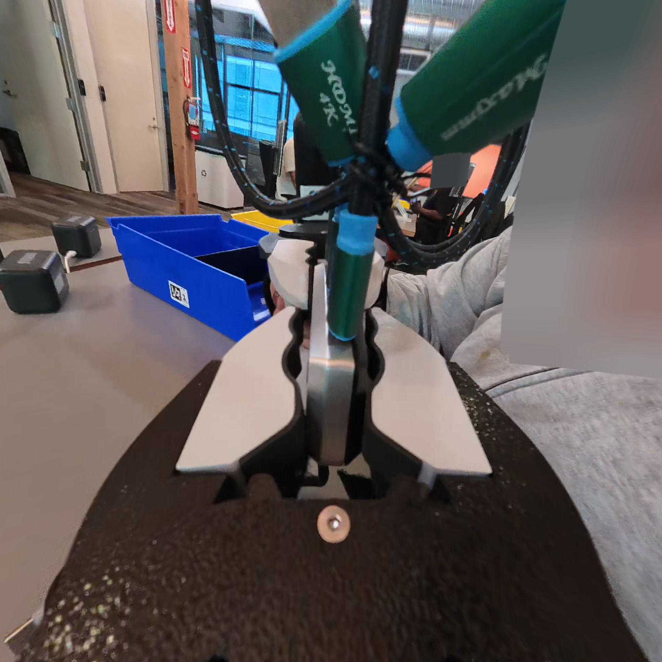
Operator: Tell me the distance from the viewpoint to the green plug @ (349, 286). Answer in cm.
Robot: 7.7
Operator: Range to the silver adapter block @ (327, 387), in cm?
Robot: 8.3
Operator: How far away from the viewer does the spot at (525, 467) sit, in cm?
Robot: 6.3
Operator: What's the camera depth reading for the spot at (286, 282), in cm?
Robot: 14.7
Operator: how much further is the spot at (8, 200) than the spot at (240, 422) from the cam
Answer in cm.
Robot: 272.7
